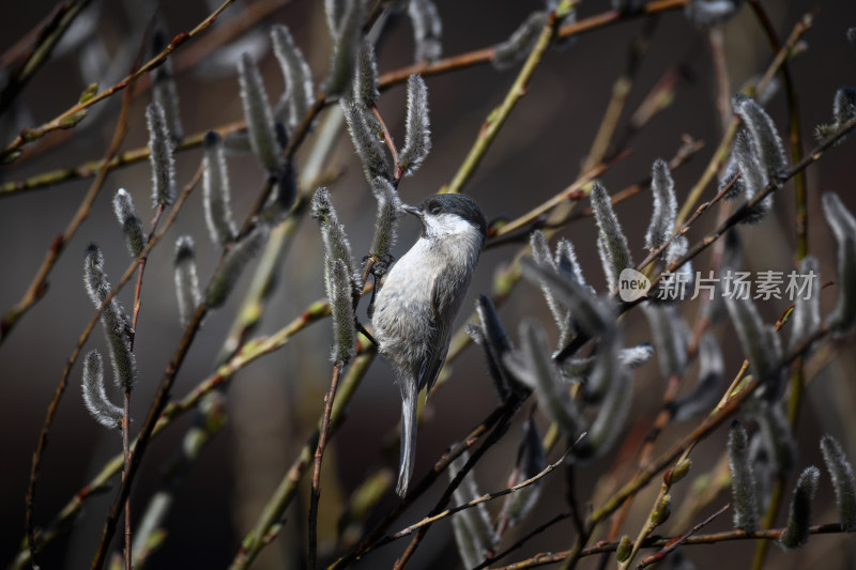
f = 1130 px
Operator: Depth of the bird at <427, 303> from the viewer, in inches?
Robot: About 18.7 inches.
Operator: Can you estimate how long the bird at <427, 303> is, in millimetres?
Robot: 129 millimetres, roughly.
